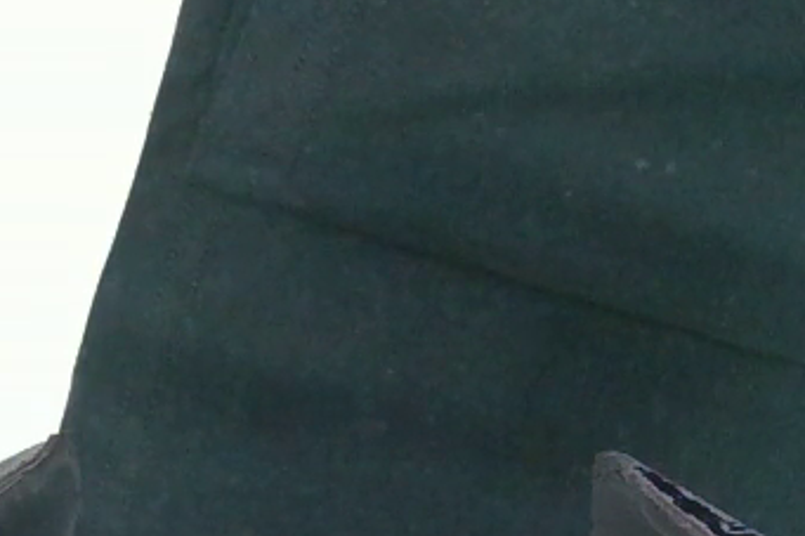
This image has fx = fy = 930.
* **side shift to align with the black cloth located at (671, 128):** 7.6 cm right.
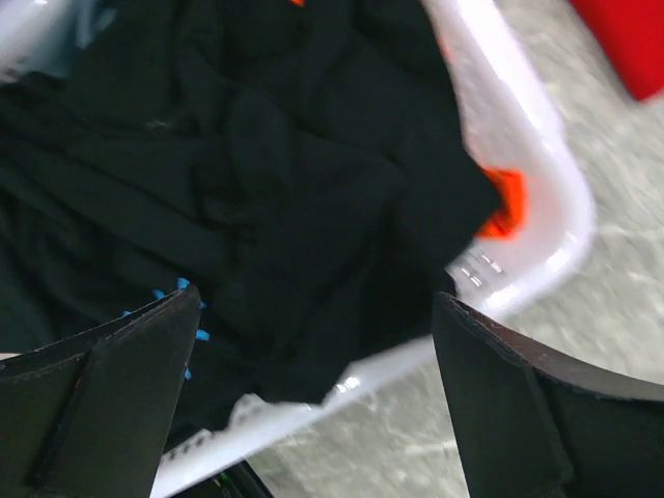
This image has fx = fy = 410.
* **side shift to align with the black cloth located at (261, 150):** 2.7 cm left.
